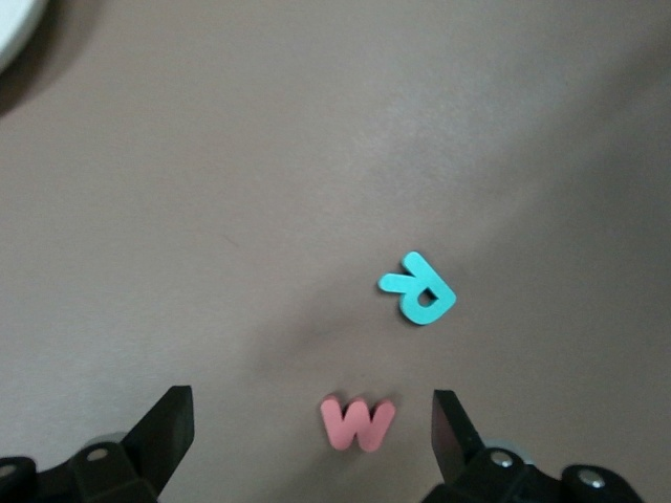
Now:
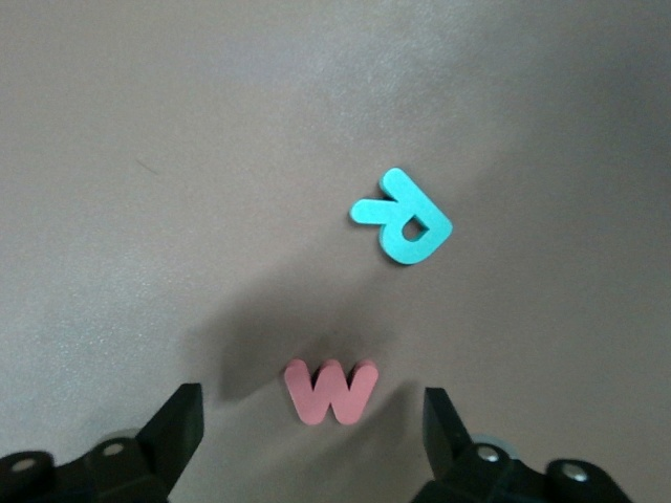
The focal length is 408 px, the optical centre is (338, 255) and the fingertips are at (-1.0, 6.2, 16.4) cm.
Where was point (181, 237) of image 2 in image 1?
[250, 294]
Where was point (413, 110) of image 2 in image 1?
[428, 209]
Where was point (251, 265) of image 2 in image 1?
[300, 319]
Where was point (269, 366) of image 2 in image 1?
[308, 400]
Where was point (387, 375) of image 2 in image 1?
[402, 413]
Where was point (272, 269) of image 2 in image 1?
[316, 323]
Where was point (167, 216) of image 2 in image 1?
[242, 278]
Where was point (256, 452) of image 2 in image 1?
[292, 472]
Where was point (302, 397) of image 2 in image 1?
[334, 426]
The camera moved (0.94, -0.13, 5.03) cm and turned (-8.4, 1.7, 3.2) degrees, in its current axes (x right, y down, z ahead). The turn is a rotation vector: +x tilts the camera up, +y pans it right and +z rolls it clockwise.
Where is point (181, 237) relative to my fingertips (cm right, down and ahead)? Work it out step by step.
Match in image 1: (250, 294)
Lens distortion: small
Without the rotation = (250, 294) rotated by (8.4, -1.7, -3.2) degrees = (238, 239)
Shift in x = 238 - 181 = 57 px
Pixels from centre = 238 - 338 = -100 px
Depth = (focal length * move right - pixels from centre * move ahead) / shift = (408 * 0.94 - (-100) * 5.03) / 57 = (383.52 - (-503)) / 57 = 886.52 / 57 = 15.6 cm
Right of the camera = (x - centre x) * depth / focal length = (181 - 338) * 15.6 / 408 = -6.0 cm
Down from the camera = (y - centre y) * depth / focal length = (237 - 255) * 15.6 / 408 = -0.7 cm
Offset = (right, down, depth) - fingertips = (-6.0, -0.7, 15.6) - (-1.0, 6.2, 16.4) = (-5.0, -6.9, -0.8) cm
Between the fingers? no
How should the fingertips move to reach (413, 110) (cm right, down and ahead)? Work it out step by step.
Match in image 1: (428, 209)
Lens distortion: small
Without the rotation = (428, 209) rotated by (8.4, -1.7, -3.2) degrees = (413, 143)
Shift in y = 143 - 110 = 33 px
Pixels from centre = 143 - 255 = -112 px
Depth = (focal length * move down - pixels from centre * move ahead) / shift = (408 * (-0.13) - (-112) * 5.03) / 33 = (-53.04 - (-563.36)) / 33 = 510.32 / 33 = 15.5 cm
Right of the camera = (x - centre x) * depth / focal length = (413 - 338) * 15.5 / 408 = 2.8 cm
Down from the camera = (y - centre y) * depth / focal length = (110 - 255) * 15.5 / 408 = -5.5 cm
Offset = (right, down, depth) - fingertips = (2.8, -5.5, 15.5) - (-1.0, 6.2, 16.4) = (3.8, -11.7, -0.9) cm
Between the fingers? no
